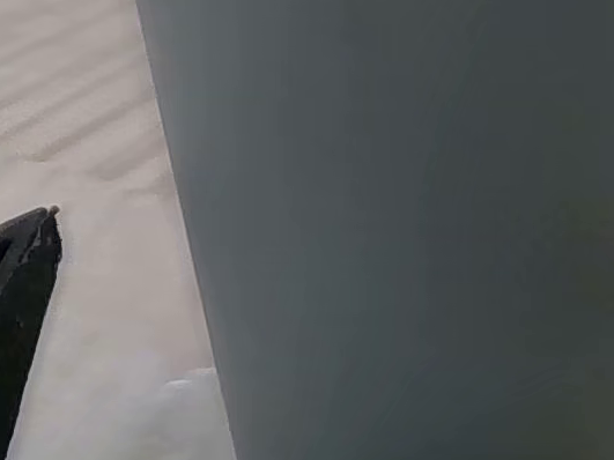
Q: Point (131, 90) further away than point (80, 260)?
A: yes
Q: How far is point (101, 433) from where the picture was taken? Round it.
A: 0.16 m
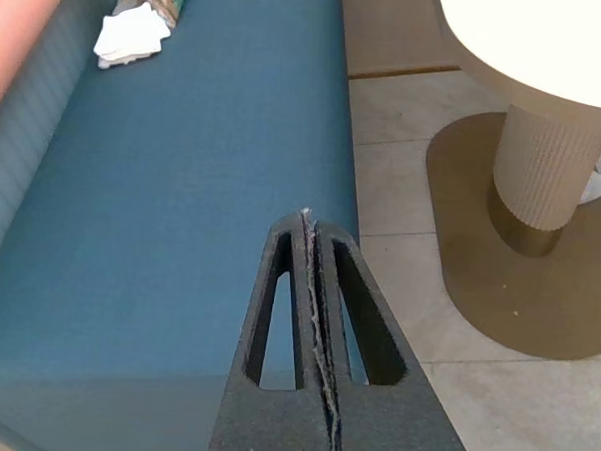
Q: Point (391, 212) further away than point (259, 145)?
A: yes
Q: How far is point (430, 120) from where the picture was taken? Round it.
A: 1.45 m
